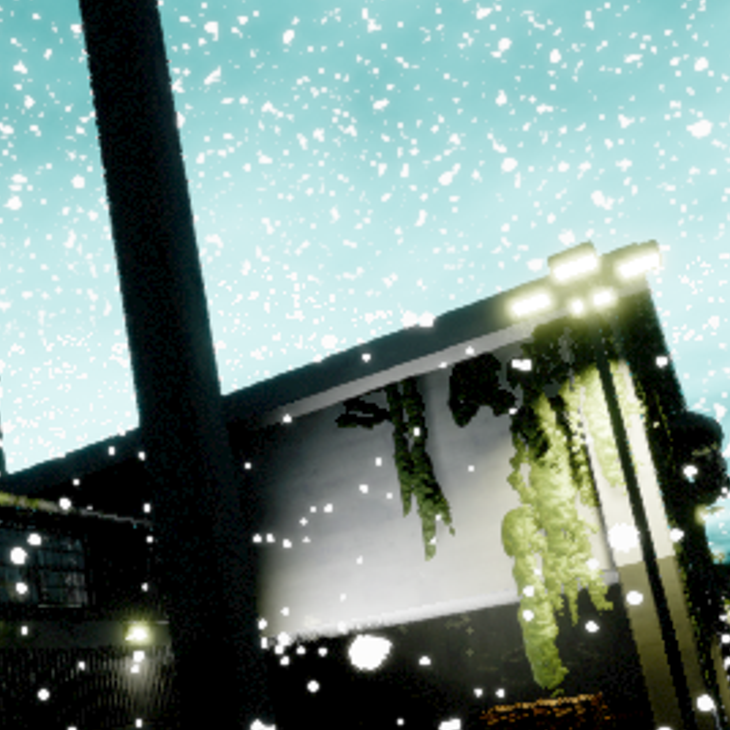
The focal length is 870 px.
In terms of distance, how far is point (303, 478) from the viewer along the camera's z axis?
20476mm

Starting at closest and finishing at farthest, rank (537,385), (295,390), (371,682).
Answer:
(537,385) → (295,390) → (371,682)

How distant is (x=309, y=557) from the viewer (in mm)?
19892

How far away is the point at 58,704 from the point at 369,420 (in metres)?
9.48

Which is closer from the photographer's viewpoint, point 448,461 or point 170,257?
point 170,257

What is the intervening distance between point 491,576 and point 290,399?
5.86 metres

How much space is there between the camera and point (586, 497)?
18.1 meters

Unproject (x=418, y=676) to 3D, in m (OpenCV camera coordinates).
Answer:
(1.43, 8.09, 22.18)

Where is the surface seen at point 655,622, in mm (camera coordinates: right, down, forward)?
(5217, 4778, 16545)

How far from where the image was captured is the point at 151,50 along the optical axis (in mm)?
2756

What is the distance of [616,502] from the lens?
1739 cm

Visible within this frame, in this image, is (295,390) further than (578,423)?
Yes

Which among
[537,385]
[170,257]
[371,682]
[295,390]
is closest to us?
[170,257]

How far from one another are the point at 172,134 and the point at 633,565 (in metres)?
15.9

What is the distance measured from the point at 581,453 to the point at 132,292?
16.7 m

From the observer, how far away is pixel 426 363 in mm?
19535

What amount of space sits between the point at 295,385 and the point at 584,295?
6396mm

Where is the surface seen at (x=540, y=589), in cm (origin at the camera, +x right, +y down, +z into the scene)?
(345, 454, 1782)

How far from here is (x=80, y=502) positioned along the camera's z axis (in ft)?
74.8

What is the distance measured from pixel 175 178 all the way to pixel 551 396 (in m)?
16.9

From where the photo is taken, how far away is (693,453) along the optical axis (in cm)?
2615

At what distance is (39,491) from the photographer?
73.0 feet
